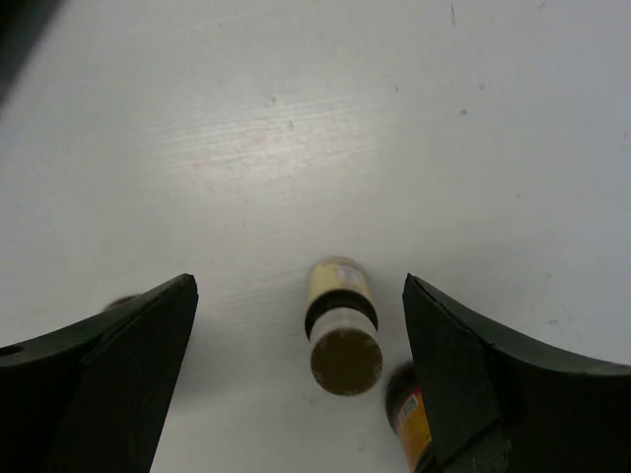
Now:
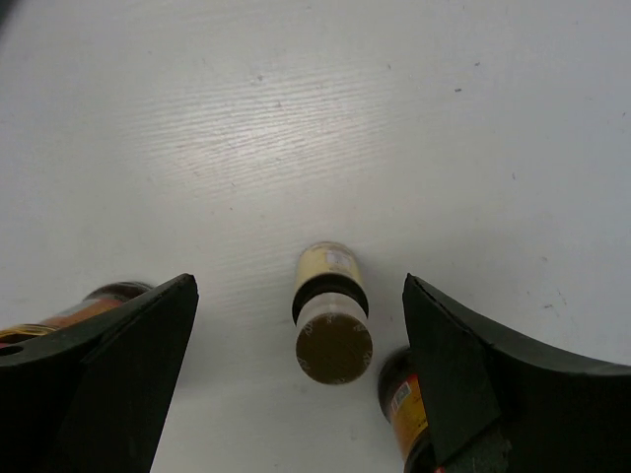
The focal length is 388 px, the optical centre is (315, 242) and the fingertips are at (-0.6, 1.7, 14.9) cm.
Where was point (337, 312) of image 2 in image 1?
[349, 327]
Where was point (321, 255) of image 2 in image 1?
[332, 271]
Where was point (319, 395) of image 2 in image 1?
[328, 406]
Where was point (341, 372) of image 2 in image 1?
[353, 384]
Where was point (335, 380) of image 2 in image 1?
[347, 392]
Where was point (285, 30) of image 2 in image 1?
[297, 54]
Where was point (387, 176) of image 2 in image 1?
[395, 194]
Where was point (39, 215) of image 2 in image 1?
[59, 229]
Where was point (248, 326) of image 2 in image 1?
[259, 338]
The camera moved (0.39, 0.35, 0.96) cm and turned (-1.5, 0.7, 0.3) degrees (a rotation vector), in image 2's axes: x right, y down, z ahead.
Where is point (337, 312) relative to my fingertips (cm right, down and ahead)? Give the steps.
In image 1: (349, 327)
Lens distortion: small
With the camera's turn undone = (349, 327) rotated by (1.5, -0.7, -0.3) degrees = (344, 316)
Shift in x = 344 - 337 = 7 px, too small to triangulate
Depth by eye ≈ 15.6 cm
Right of the camera = (x - centre x) × depth / focal length = (337 - 315) × 15.6 / 388 = 0.9 cm
Down from the camera = (y - centre y) × depth / focal length = (312 - 242) × 15.6 / 388 = 2.8 cm
From the fingertips = (right, down, depth) - fingertips = (0.9, 2.8, 15.6) - (-0.6, 1.7, 14.9) = (1.5, 1.1, 0.7) cm
Between the fingers? maybe
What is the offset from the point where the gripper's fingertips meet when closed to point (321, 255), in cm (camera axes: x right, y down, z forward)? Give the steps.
In image 1: (332, 271)
Lens distortion: small
With the camera's turn undone = (332, 271) rotated by (1.5, -0.7, -0.3) degrees = (327, 261)
Shift in x = 327 - 321 = 6 px, too small to triangulate
Depth by eye ≈ 24.6 cm
Right of the camera = (x - centre x) × depth / focal length = (321 - 315) × 24.6 / 388 = 0.4 cm
Down from the camera = (y - centre y) × depth / focal length = (255 - 242) × 24.6 / 388 = 0.8 cm
From the fingertips = (right, down, depth) - fingertips = (0.4, 0.8, 24.6) - (-0.6, 1.7, 14.9) = (1.0, -0.9, 9.7) cm
Between the fingers? no
